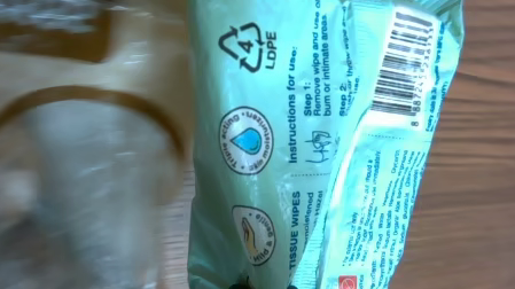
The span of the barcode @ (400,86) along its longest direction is 0.9 inches.
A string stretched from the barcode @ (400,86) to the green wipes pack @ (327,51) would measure 0.9 inches.
